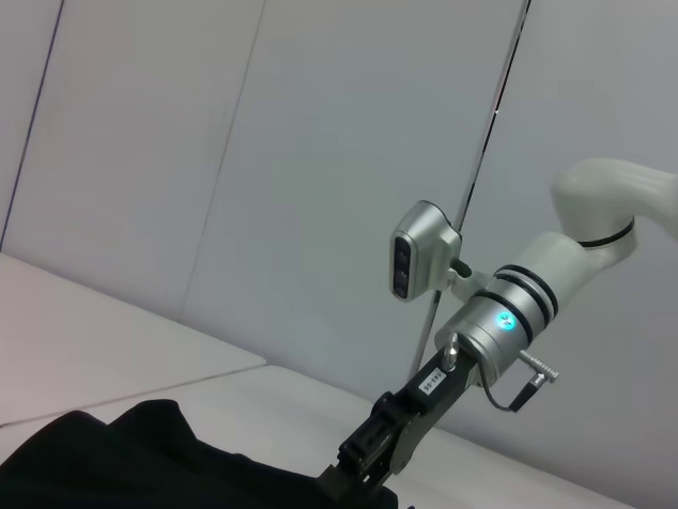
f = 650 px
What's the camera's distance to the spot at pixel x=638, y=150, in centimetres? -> About 81.2 centimeters
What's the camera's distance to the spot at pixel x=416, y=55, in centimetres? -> About 90.7 centimeters
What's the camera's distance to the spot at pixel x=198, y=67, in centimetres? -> About 102.2 centimeters
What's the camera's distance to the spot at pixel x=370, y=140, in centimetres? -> About 92.6 centimeters
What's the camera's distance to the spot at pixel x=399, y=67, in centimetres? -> About 91.5 centimeters
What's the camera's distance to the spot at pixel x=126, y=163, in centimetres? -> About 106.2 centimeters
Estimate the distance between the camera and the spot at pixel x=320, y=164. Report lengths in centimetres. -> About 95.0 centimeters
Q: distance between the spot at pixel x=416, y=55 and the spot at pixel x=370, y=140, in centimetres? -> About 13.1 centimeters
